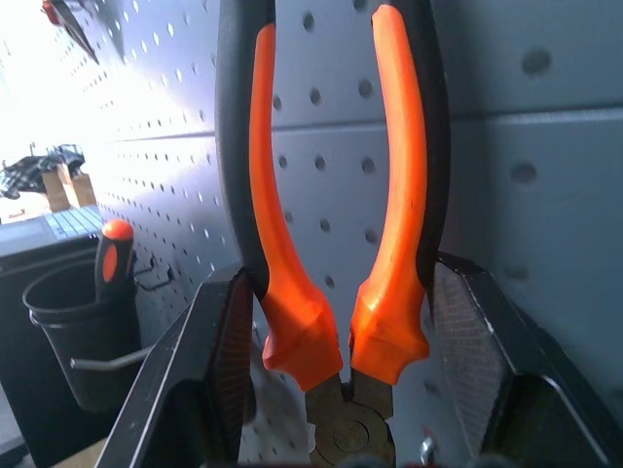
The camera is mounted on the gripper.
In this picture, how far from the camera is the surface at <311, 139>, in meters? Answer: 0.142 meters
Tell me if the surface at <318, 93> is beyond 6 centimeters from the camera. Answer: Yes
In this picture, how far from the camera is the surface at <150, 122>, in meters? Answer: 0.285 meters
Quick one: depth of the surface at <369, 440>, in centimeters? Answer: 9.5 centimeters
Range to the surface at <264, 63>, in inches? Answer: 3.0 inches
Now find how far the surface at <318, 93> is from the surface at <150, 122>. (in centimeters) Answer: 19.8 centimeters
